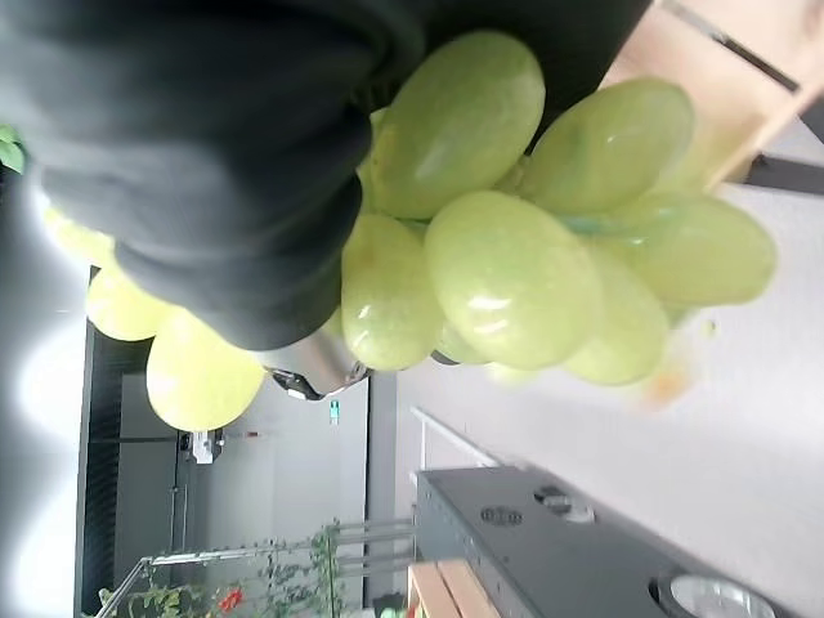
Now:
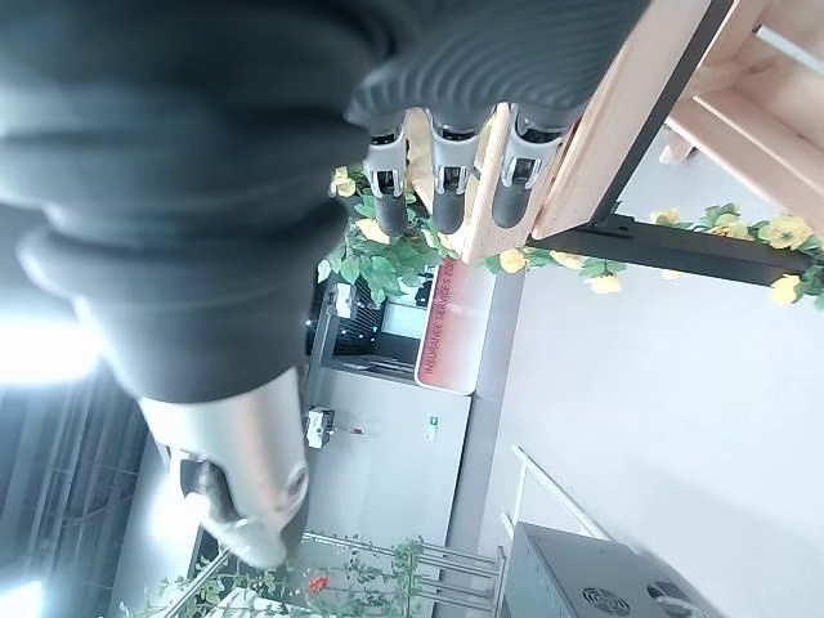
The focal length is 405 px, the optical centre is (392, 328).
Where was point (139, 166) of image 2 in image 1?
moved
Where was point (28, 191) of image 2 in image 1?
moved
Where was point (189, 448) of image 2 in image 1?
moved
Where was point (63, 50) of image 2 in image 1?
moved
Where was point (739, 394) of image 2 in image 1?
hidden
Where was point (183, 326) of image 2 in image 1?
moved
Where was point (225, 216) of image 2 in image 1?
on the gripper
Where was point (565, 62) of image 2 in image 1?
moved
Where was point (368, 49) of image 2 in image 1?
on the gripper
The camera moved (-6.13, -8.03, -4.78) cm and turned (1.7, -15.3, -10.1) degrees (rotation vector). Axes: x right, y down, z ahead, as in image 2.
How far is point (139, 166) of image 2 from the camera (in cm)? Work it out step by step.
Match in image 1: it moved, so can't triangulate
Depth: about 4.9 cm
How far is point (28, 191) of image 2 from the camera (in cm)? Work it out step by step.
Match in image 1: it moved, so can't triangulate
Depth: about 5.2 cm
